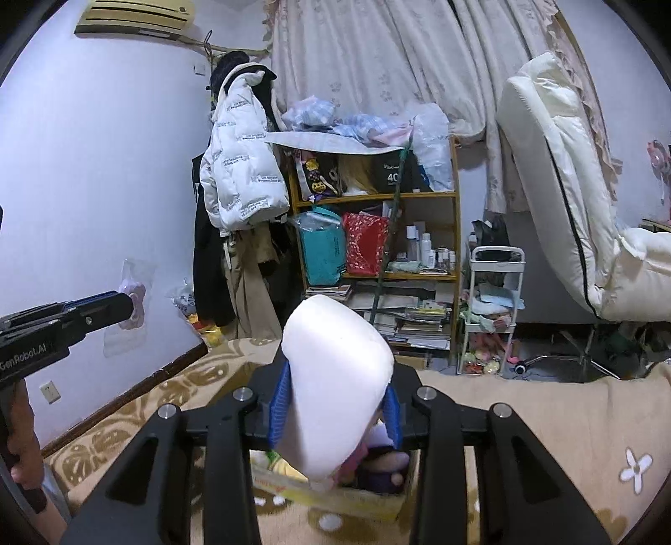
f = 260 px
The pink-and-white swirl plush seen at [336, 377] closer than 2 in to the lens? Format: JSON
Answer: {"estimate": false}
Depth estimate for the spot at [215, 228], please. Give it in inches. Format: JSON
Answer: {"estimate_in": 40.8}
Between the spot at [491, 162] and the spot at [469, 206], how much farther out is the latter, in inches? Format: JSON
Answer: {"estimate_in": 7.5}
